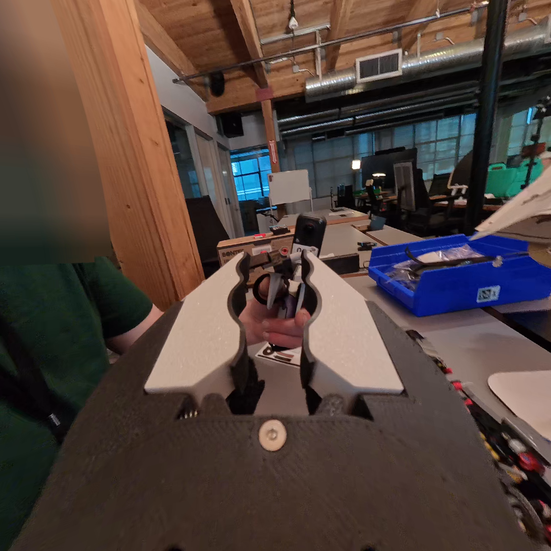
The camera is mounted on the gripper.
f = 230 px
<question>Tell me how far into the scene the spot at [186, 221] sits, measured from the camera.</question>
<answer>Roughly 75.9 cm from the viewpoint.</answer>
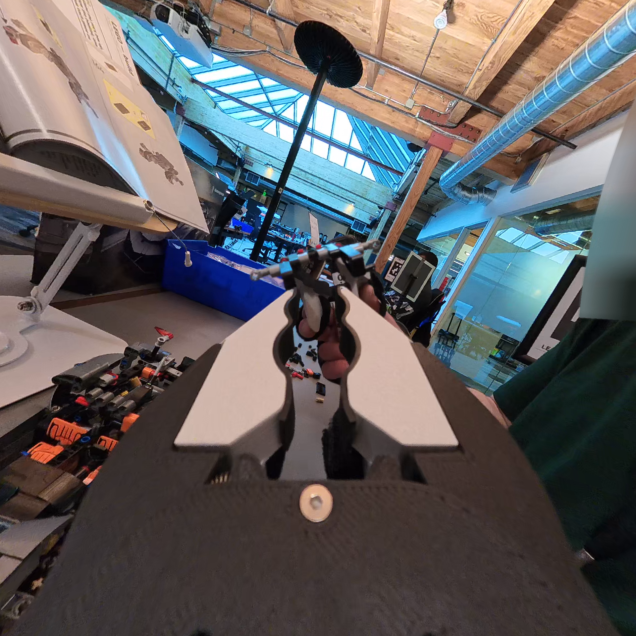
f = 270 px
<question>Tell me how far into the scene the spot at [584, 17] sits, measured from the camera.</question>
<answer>Roughly 218.1 cm from the viewpoint.</answer>
